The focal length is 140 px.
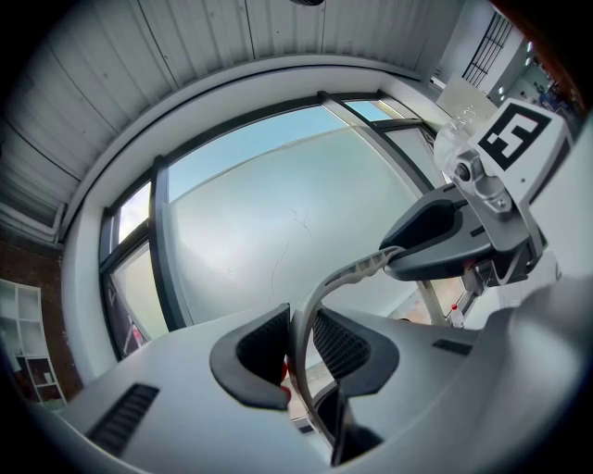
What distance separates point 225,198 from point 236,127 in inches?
29.73

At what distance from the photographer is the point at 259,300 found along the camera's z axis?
0.63 m

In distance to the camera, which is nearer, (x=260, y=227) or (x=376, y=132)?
(x=260, y=227)

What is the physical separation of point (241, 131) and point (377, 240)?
4.369 ft

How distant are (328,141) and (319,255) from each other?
85.5cm

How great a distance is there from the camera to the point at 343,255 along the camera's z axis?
0.69 metres

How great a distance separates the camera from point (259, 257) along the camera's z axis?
0.69m

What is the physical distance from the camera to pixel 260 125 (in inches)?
39.82

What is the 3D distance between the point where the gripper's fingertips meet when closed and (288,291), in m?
0.58

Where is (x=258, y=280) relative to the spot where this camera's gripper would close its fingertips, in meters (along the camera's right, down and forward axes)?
(-0.198, 0.170, 0.551)

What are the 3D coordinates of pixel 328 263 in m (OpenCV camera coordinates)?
(0.154, 0.138, 0.680)

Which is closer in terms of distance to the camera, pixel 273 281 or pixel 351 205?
pixel 273 281

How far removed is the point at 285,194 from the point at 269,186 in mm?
122

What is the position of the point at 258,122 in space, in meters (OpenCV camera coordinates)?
(-0.351, -1.011, 1.029)

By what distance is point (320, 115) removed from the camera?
1047 millimetres

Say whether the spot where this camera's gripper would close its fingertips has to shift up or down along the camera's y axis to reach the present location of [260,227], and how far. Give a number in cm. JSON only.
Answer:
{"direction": "up", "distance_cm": 9.9}

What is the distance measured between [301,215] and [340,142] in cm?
69.3

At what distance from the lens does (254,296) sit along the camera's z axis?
638mm

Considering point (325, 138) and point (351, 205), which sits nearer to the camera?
point (351, 205)

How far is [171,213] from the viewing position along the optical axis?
78.7 cm

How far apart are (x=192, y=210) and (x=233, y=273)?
51.9 centimetres

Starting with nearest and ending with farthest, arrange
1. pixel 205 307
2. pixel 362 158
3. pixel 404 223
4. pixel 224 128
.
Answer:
pixel 404 223, pixel 205 307, pixel 362 158, pixel 224 128

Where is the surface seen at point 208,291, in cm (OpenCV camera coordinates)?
(-47.7, 29.7, 64.7)

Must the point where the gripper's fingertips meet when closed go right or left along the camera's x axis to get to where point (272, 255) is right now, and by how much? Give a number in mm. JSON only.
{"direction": "left", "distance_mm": 132}

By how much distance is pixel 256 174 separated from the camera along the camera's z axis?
845 millimetres

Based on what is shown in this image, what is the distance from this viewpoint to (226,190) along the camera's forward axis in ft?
2.68

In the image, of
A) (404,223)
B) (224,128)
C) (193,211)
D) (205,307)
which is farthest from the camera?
(224,128)
